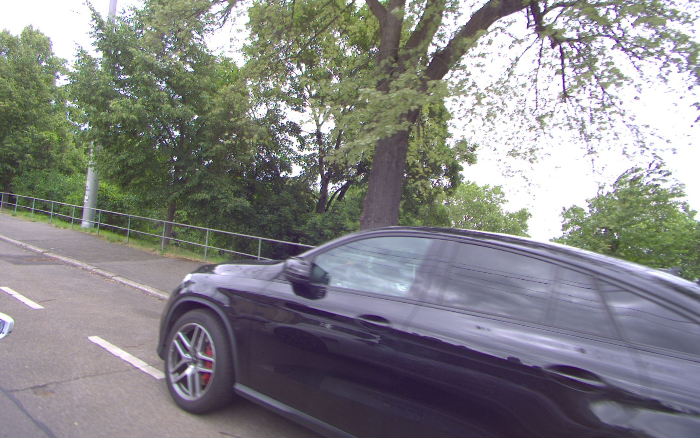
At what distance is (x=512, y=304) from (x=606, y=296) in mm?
1597

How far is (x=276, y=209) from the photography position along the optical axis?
49.2ft

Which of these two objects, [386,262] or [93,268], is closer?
[386,262]

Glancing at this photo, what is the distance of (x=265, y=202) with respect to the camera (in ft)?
49.7

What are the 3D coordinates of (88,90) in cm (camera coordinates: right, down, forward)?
(-720, -364, 985)

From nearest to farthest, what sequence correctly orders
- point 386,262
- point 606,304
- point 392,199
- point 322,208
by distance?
point 606,304, point 386,262, point 392,199, point 322,208

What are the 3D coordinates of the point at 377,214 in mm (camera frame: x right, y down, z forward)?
(538, -294, 7403)

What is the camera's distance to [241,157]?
41.7ft

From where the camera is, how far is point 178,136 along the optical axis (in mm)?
12157

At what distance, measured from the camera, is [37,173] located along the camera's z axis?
1955 cm

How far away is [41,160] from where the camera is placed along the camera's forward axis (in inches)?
790

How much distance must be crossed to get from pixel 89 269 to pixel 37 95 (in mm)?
20407

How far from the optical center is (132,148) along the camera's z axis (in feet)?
39.6

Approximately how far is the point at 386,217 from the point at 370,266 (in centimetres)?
370

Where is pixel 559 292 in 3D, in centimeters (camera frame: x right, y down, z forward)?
(107, 32, 186)

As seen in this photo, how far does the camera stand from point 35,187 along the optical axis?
19.2 m

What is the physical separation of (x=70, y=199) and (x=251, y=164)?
9.45 m

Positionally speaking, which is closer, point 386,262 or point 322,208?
point 386,262

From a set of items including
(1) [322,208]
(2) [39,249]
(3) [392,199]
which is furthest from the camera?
(1) [322,208]

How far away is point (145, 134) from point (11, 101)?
16.3m

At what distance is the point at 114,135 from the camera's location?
10037mm

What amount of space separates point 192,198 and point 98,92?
349 cm

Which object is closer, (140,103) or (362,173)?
(140,103)
